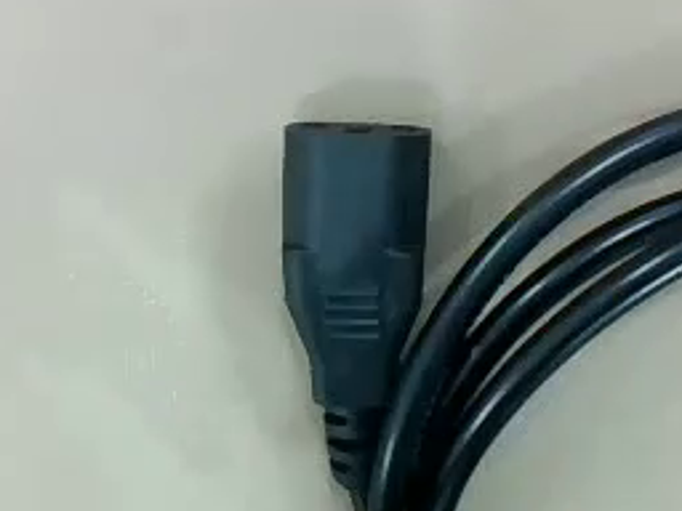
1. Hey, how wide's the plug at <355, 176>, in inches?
~0.8in
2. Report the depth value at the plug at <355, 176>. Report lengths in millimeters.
~141mm
